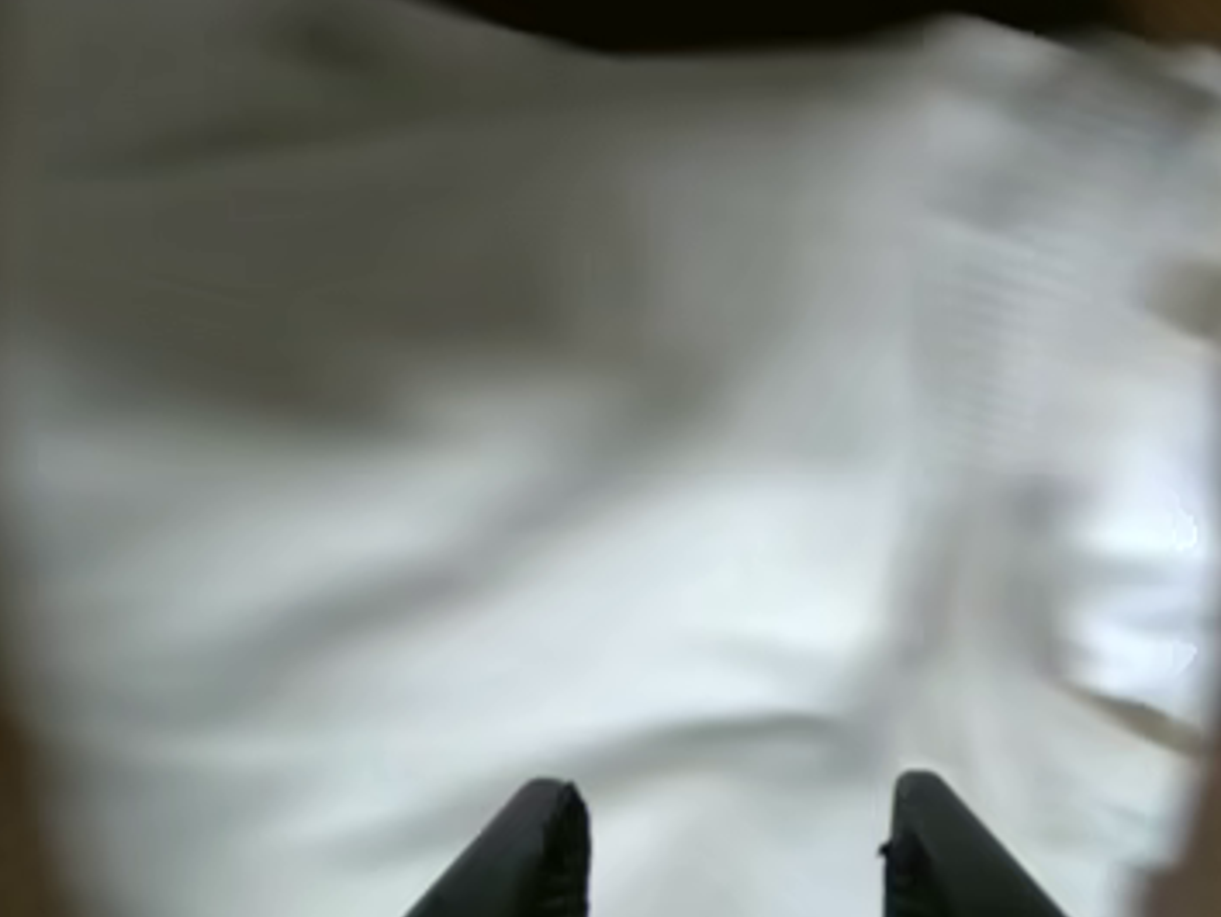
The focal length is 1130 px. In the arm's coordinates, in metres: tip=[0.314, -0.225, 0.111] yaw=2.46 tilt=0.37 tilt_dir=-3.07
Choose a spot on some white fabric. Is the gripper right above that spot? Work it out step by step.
White fabric: at (600, 420)
Going straight down, the gripper lands at: (531, 487)
Gap right in the image: about 0.012 m
Gap up in the image: about 0.012 m
Image right, in the arm's axes = (cos(yaw), sin(yaw)) = (cos(2.46), sin(2.46)) = (-0.777, 0.630)
Image up, in the arm's axes = (-sin(yaw), cos(yaw)) = (-0.630, -0.777)
Move = gap right * image right + gap up * image up = 0.012 * (-0.777, 0.630) + 0.012 * (-0.630, -0.777) = (-0.017, -0.002) m
Goal = tip + move = (0.314, -0.225) + (-0.017, -0.002) = (0.297, -0.227) m
Length of the move = sqrt((-0.017)^2 + (-0.002)^2) = 0.017 m
Lined up (within 0.02 m)? 0.017 < 0.02, so yes
